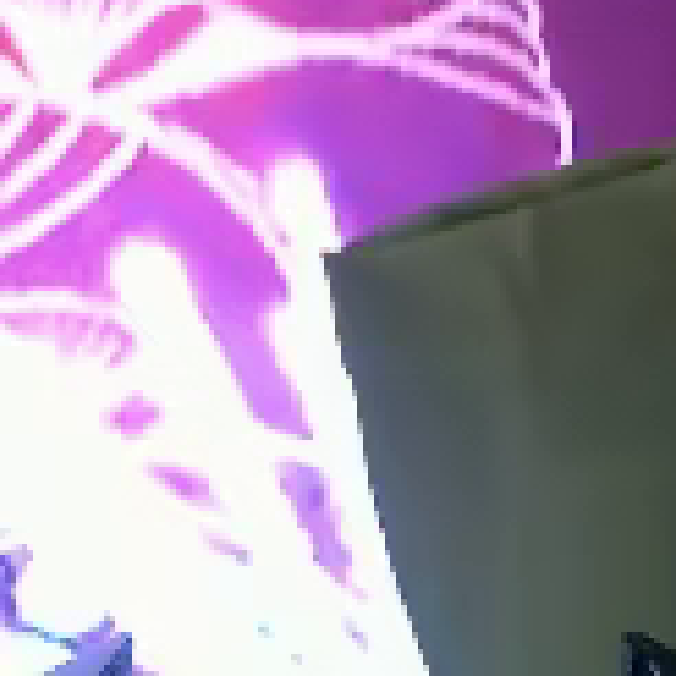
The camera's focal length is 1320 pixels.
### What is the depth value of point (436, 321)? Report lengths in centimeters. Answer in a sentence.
Point (436, 321) sits about 24.8cm away.

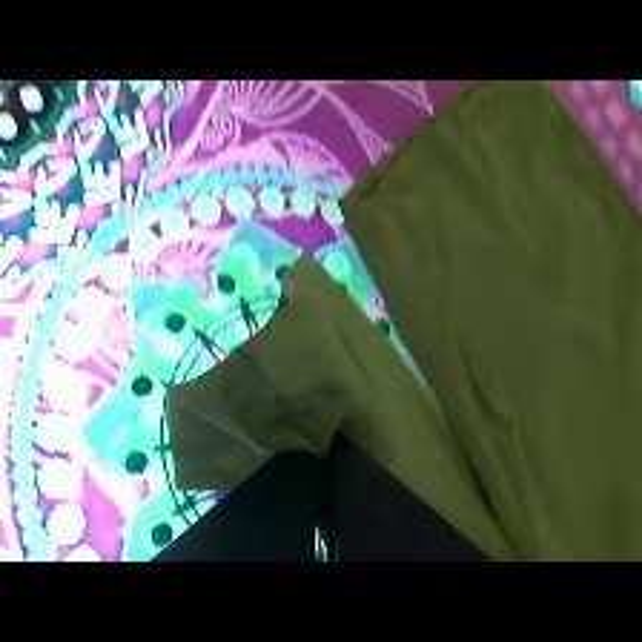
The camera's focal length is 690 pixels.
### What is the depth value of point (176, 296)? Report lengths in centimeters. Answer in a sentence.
Point (176, 296) sits about 35.2cm away.

